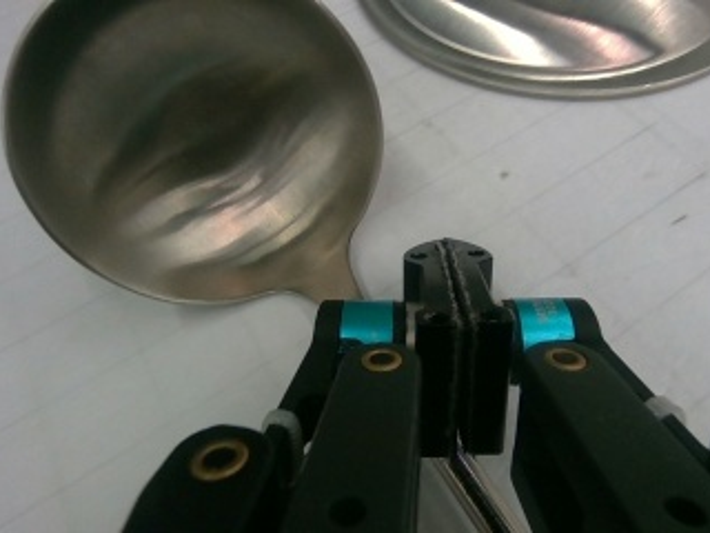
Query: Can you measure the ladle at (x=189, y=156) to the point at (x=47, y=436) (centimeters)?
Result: 6.9 cm.
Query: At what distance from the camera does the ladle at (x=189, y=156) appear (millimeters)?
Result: 104 mm.
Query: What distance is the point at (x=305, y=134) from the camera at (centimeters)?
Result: 10.6 cm.
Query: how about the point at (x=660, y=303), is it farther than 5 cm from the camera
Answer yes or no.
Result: Yes.
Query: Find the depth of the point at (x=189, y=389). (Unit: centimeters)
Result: 11.1 cm.
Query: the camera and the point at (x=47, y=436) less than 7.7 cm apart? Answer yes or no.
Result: No.
